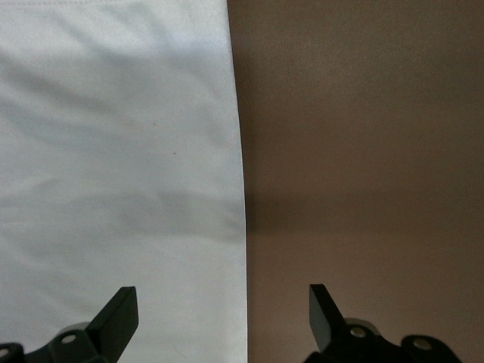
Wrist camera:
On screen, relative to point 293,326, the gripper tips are higher.
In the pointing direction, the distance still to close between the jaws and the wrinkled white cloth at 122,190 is 6.7 cm.
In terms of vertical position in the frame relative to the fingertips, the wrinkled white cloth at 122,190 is further up.
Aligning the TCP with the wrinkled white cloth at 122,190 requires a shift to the left.
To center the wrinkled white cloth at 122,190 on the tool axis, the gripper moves 8.2 cm left and 4.6 cm up.
